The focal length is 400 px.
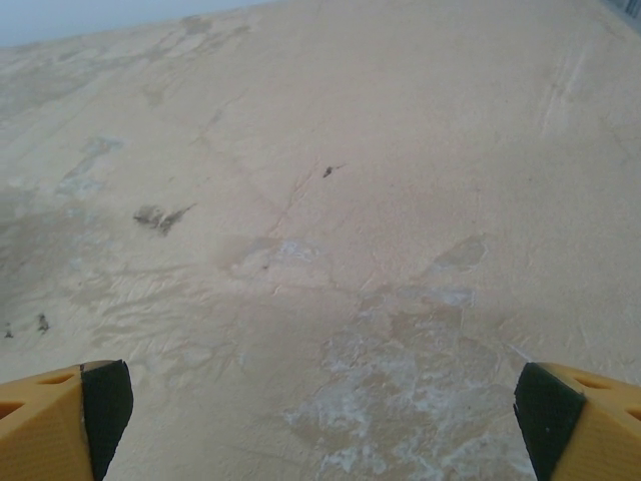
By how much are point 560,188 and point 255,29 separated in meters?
0.28

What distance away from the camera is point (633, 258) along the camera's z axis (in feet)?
0.55

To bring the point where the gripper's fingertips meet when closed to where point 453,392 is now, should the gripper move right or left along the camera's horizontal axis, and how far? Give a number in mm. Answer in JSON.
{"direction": "right", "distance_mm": 49}

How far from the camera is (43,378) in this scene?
81mm

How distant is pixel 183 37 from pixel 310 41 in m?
0.12

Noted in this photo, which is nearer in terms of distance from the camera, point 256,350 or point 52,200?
point 256,350

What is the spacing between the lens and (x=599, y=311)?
0.513 feet

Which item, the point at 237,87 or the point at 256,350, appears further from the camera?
the point at 237,87

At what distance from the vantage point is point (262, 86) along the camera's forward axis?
290 mm

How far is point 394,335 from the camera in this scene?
0.531 feet

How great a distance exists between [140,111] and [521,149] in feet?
0.85

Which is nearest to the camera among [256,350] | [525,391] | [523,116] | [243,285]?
[525,391]

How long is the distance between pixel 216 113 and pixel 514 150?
194mm

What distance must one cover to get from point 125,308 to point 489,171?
0.20m

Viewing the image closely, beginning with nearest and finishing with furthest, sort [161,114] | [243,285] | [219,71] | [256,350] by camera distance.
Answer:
[256,350] < [243,285] < [161,114] < [219,71]

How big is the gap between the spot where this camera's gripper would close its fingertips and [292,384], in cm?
6.6

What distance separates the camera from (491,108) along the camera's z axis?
0.790ft

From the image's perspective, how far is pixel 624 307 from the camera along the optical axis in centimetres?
15.6

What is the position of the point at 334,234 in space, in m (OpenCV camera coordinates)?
(0.008, -0.002, 0.197)

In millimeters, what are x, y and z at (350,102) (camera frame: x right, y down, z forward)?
(21, -90, 264)

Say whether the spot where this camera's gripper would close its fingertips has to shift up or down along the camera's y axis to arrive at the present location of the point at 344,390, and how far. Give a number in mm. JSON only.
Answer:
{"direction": "down", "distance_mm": 25}

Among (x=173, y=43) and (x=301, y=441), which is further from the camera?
(x=173, y=43)

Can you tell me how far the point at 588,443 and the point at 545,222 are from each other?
0.449 ft

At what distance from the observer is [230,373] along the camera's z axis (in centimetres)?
16.1

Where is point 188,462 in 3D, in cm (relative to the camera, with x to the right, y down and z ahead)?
(-4.7, 8.2, 14.3)

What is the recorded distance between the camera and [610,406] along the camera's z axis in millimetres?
69

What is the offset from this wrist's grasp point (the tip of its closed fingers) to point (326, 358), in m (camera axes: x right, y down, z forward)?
(0.003, 0.015, 0.066)
